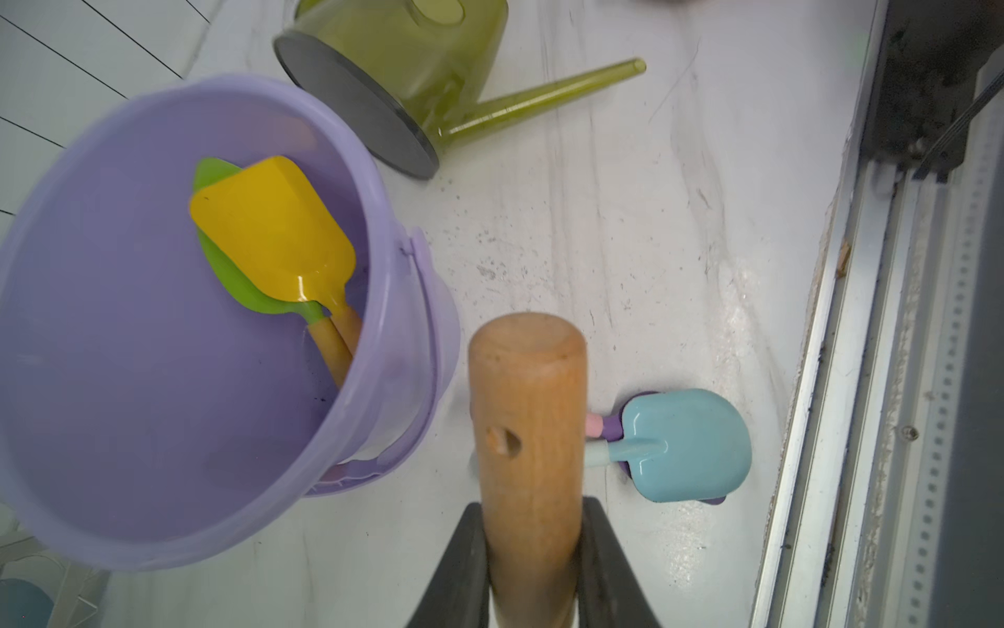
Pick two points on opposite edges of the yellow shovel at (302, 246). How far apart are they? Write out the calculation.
True size ≈ 5.9 cm
Endpoints: (259, 288), (332, 217)
Apparent size = sqrt((332 - 259)^2 + (288 - 217)^2) = 102 px
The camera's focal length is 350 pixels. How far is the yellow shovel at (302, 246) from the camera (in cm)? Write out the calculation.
Distance = focal length * true size / apparent size = 350 * 5.9 / 102 = 20.2 cm
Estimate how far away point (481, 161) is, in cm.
33.5
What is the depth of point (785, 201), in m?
0.299
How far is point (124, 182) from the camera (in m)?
0.190
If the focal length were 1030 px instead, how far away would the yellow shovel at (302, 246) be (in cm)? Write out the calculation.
Distance = focal length * true size / apparent size = 1030 * 5.9 / 102 = 59.6 cm
